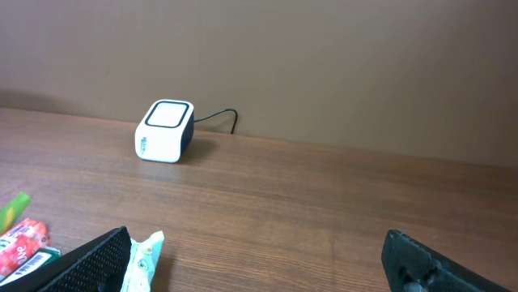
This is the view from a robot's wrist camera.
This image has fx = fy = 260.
Horizontally speaking, is the green snack bag at 11,211 right of the tool tip? Nope.
Which way and how far, horizontally and vertically, to line the fingers up with the white barcode label at 36,260? (in centimeters) Left by 21.4cm and down by 13.6cm.
Still short of the green snack bag at 11,211 after the jaws advance 30cm straight ahead? Nope.
Tell me the sideways distance I'd have to cover to line up with the red packet at 26,238. (in centimeters) Left by 22.8cm.
Tell me the distance between the camera and the white barcode label at 36,260. (in centimeters) About 25.3cm.
